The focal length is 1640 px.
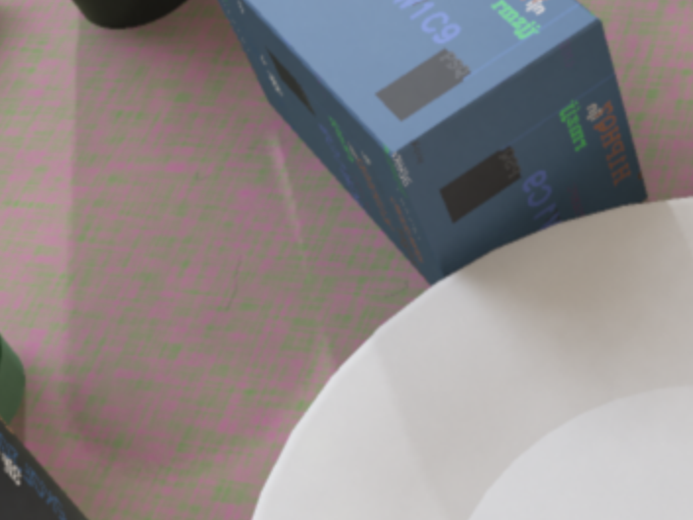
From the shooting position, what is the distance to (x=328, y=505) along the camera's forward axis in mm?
405

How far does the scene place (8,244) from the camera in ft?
1.727

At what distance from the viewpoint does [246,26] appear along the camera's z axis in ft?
1.564

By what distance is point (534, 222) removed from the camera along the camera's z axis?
43.8cm

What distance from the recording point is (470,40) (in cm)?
41.5

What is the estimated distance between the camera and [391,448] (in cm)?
41.4

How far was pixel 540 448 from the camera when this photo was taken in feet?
1.353

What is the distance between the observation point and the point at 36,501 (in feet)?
1.003
